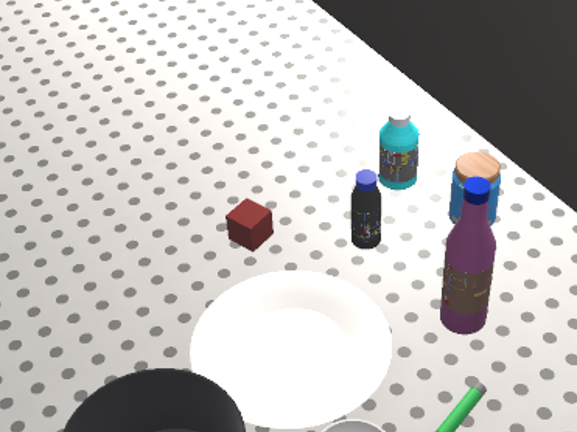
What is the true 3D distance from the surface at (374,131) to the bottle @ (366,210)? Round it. 1 ft.
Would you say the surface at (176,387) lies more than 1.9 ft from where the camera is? Yes.
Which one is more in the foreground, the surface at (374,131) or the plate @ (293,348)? The plate @ (293,348).
